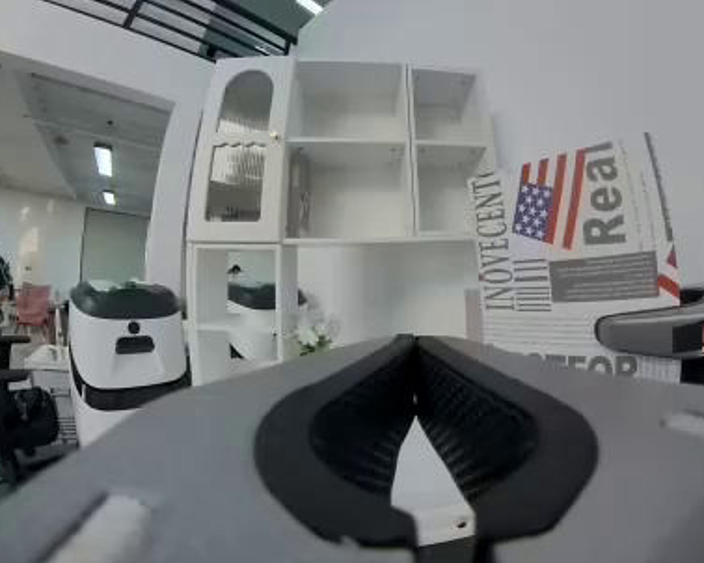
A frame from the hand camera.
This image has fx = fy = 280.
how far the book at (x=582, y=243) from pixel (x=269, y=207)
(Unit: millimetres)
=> Just about 788 mm.
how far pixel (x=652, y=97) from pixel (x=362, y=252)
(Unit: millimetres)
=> Just about 1529 mm.
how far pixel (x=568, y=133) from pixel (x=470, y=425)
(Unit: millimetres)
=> Just about 1122 mm.
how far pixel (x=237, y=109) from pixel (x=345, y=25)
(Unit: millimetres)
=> Just about 1768 mm.
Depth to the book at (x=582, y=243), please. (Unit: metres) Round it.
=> Looks like 0.18 m.
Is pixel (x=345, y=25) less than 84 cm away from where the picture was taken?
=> no
